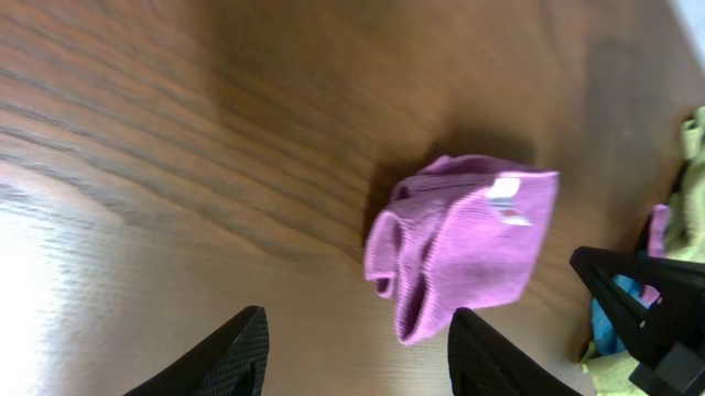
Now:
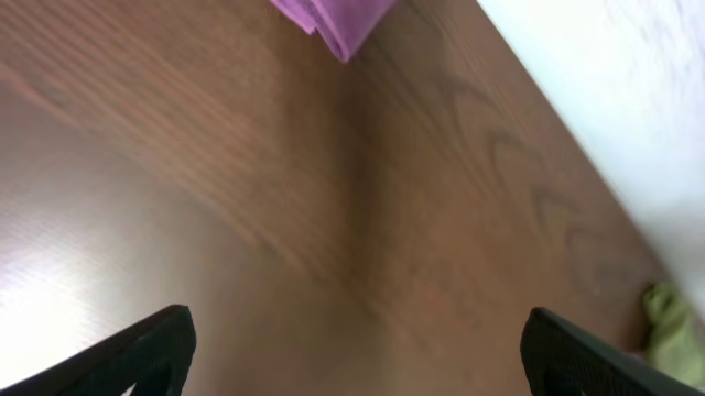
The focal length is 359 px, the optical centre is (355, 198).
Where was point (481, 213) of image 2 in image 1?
[455, 38]
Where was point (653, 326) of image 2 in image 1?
[690, 162]
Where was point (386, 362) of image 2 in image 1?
[329, 312]
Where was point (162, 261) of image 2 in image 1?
out of view
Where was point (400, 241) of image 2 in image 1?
[305, 115]
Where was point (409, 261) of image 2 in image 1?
[332, 148]
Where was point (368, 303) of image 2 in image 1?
[271, 236]
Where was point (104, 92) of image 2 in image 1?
out of view
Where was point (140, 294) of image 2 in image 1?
out of view
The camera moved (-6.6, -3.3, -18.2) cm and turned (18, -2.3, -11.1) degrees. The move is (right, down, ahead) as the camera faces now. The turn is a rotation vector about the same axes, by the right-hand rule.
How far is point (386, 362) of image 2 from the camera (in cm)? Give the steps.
Same point in image 1: (329, 312)
Lens distortion: small
With the camera's turn undone = (329, 312) rotated by (-18, 2.3, 11.1) degrees = (303, 446)
Parallax in y = 446 − 362 = 84 px
Pixels from centre = 446 − 198 = 248 px
Depth = (focal length × move down − pixels from centre × move ahead) / parallax = (359 × (-3.3) − 248 × (-18.2)) / 84 = (-1184.7 − (-4513.6)) / 84 = 3328.9 / 84 = 39.6 cm
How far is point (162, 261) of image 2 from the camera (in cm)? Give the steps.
Same point in image 1: out of view, so can't triangulate
Estimated depth ≈ 29.4 cm
